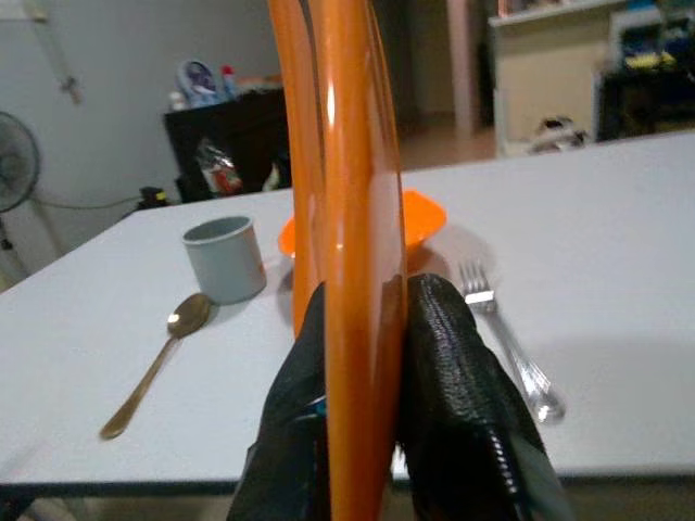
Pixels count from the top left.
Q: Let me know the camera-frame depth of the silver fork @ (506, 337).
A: I'd say 34.6 cm.
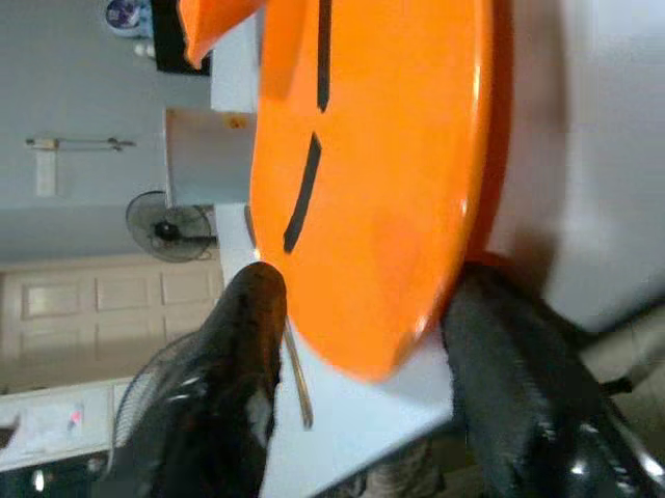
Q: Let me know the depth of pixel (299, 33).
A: I'd say 20.8 cm.
